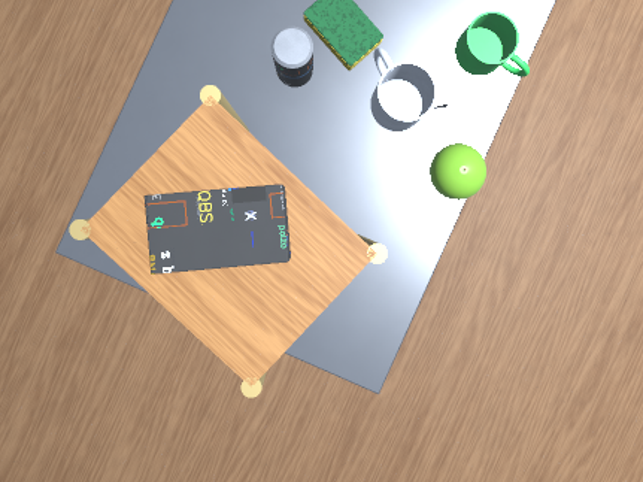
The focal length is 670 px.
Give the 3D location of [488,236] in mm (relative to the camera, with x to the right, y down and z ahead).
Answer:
(424, -11, 1676)

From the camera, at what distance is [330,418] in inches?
66.47

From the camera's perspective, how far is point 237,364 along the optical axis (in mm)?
675

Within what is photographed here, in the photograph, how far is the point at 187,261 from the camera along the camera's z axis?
596 mm

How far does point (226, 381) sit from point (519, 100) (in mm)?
1020

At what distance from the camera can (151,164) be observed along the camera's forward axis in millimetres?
665

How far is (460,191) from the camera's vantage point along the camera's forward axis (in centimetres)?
91.0

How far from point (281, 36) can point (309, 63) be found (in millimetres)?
51

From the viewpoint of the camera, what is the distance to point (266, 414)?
1686 mm

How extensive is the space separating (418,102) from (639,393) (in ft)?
3.819

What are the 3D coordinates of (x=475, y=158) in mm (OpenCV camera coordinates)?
(211, -112, 904)

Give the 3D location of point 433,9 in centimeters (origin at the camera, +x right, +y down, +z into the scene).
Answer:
(16.4, -33.9, 96.1)

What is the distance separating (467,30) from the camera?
890 mm

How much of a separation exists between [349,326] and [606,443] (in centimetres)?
107.7

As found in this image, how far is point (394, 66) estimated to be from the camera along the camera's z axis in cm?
85.9

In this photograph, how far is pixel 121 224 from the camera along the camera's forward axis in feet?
2.190
